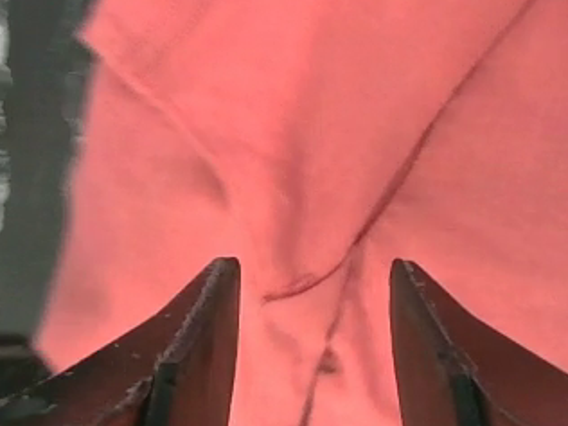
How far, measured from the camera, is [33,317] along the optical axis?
10.24 inches

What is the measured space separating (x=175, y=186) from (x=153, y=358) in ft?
0.41

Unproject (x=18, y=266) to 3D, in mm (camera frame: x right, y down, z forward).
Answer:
(-96, 19, 260)

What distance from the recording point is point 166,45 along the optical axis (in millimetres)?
205

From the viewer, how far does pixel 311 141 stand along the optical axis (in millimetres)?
201

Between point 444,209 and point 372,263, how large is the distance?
0.03 m

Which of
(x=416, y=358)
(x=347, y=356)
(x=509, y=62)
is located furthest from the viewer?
(x=347, y=356)

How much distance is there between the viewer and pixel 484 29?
18.3 centimetres

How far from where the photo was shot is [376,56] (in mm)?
194

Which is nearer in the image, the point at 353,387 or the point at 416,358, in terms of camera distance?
the point at 416,358

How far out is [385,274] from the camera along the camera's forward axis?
0.662ft

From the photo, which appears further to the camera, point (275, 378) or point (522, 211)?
point (275, 378)

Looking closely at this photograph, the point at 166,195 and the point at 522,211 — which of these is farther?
the point at 166,195

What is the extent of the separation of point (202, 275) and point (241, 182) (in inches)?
2.87

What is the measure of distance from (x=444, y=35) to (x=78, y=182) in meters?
0.12

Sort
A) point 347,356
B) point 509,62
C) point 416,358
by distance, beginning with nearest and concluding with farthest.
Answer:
point 416,358, point 509,62, point 347,356

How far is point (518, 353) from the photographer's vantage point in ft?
0.31

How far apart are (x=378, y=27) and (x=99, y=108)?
0.09 meters

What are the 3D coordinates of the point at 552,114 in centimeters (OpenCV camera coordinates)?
(7.1, -2.6, 18.2)

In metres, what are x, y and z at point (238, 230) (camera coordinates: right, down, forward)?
(-0.013, 0.005, 0.209)

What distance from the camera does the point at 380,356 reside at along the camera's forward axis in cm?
20.6

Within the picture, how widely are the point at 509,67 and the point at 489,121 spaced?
0.050 ft

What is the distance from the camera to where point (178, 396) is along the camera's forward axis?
8.9 centimetres
